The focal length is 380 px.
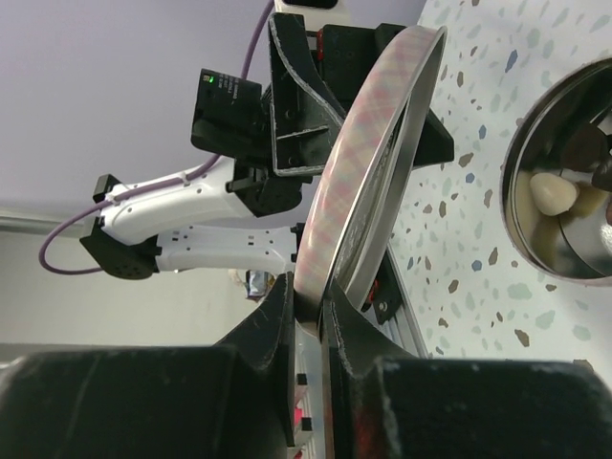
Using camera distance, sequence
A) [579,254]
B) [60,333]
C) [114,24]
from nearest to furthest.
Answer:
1. [579,254]
2. [114,24]
3. [60,333]

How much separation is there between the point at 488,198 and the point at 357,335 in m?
0.360

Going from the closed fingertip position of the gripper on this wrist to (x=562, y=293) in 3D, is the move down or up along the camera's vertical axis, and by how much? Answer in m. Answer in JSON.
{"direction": "down", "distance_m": 0.029}

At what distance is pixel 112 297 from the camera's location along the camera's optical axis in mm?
2673

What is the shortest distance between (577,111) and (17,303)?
319.7cm

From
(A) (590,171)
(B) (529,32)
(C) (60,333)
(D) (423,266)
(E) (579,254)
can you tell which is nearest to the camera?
(A) (590,171)

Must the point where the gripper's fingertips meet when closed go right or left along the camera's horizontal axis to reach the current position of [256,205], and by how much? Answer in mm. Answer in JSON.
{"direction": "left", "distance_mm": 59}

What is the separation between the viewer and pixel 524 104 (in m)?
0.356

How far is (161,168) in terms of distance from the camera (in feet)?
2.535

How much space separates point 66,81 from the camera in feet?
2.061

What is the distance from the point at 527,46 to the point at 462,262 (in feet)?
0.744

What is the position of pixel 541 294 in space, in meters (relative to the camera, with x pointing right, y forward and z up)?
(0.195, 0.318, -0.050)

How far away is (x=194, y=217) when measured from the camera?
1.416ft

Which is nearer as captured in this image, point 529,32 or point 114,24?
point 529,32

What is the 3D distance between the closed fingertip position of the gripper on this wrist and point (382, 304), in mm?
452

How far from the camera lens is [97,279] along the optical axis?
106.32 inches

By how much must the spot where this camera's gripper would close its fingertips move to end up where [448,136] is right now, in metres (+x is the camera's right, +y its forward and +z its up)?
(0.073, 0.051, 0.071)

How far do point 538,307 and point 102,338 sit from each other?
2837 millimetres

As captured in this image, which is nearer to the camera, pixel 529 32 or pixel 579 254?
pixel 579 254

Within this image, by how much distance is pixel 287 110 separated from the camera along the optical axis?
0.234 m

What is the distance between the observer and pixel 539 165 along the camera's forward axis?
28.8cm

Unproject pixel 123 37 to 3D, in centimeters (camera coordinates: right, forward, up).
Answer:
(-30.2, 59.2, 31.5)

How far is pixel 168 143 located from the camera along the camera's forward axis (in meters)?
0.734

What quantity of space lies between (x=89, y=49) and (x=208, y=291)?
2367mm

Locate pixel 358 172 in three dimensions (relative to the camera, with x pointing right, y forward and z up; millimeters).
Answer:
(13, 113, 19)

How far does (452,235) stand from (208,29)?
497mm

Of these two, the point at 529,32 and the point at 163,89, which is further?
the point at 163,89
